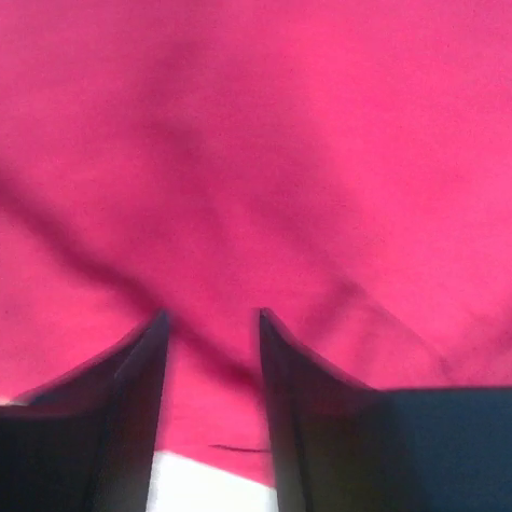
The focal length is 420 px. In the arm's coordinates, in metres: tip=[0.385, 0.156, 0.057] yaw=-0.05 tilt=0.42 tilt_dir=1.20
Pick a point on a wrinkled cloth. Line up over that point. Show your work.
Wrinkled cloth: pixel (225, 141)
Where the gripper would land: (201, 269)
Gap right in the picture ~ 0.011 m
Gap up in the picture ~ 0.053 m
Picture right, in the arm's axes = (cos(yaw), sin(yaw)) = (cos(-0.05), sin(-0.05)) = (0.999, -0.050)
Picture up, in the arm's axes = (-sin(yaw), cos(yaw)) = (0.050, 0.999)
Move = gap right * picture right + gap up * picture up = 0.011 * (0.999, -0.050) + 0.053 * (0.050, 0.999) = (0.014, 0.052) m
Target = tip + move = (0.385, 0.156) + (0.014, 0.052) = (0.399, 0.208) m
Distance to move = sqrt(0.014**2 + 0.052**2) = 0.054 m
Lined up before the move (within 0.02 m)? 0.054 >= 0.02, so no
